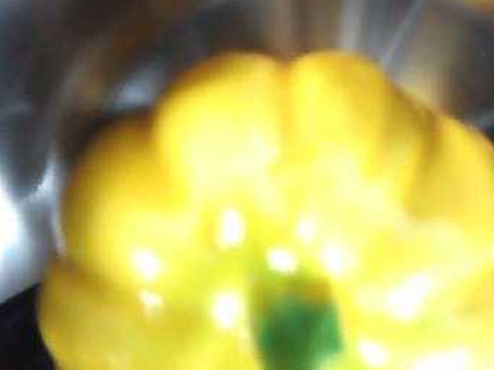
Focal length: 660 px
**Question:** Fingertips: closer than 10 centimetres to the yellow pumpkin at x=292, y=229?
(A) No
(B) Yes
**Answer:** (B) Yes

